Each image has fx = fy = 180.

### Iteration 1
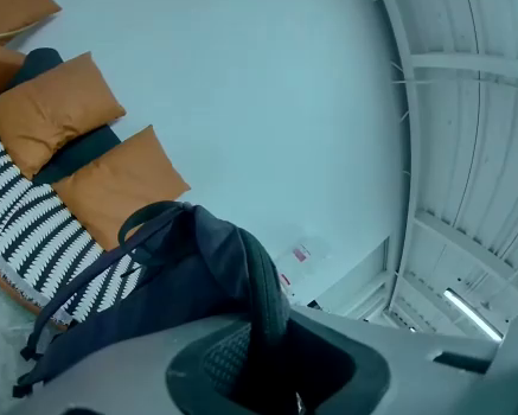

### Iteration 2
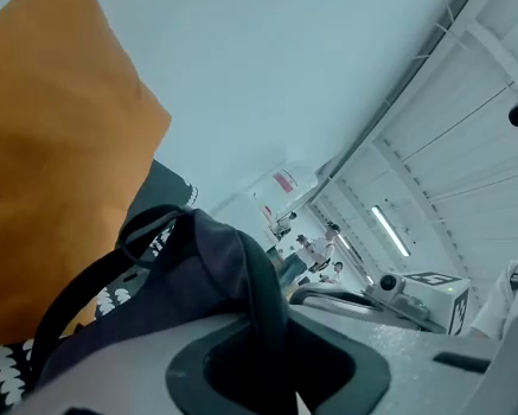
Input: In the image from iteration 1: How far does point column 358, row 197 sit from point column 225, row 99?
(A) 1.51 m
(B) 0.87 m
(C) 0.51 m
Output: (A) 1.51 m
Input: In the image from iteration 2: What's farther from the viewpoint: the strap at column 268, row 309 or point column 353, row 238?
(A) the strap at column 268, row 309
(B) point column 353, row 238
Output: (B) point column 353, row 238
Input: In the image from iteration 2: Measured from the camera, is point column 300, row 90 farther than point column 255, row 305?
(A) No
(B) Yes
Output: (B) Yes
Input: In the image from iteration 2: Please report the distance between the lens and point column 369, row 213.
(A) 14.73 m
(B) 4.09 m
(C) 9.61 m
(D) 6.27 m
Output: (B) 4.09 m
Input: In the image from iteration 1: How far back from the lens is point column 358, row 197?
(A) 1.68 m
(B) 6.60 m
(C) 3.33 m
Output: (A) 1.68 m
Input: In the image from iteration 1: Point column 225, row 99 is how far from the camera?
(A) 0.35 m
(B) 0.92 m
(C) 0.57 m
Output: (B) 0.92 m
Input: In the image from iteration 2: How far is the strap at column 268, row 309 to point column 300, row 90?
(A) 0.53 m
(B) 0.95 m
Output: (B) 0.95 m
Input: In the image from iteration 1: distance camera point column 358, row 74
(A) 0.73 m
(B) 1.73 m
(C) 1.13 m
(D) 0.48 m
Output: (C) 1.13 m
